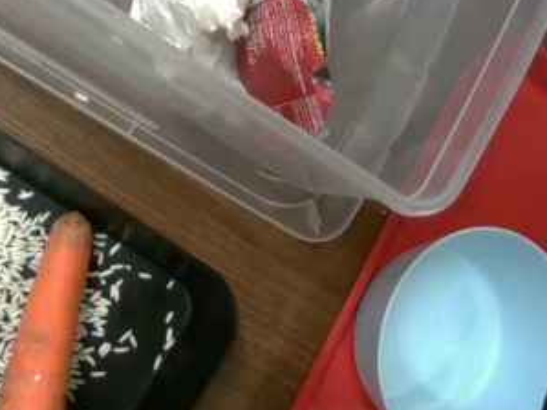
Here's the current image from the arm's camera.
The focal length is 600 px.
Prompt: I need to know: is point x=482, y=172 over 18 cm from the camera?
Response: Yes.

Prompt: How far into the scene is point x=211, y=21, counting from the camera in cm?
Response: 23

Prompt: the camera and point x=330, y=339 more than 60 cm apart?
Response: No.

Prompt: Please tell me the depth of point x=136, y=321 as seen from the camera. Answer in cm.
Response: 27

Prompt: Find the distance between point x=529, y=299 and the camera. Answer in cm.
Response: 32

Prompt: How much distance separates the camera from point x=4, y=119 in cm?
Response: 26

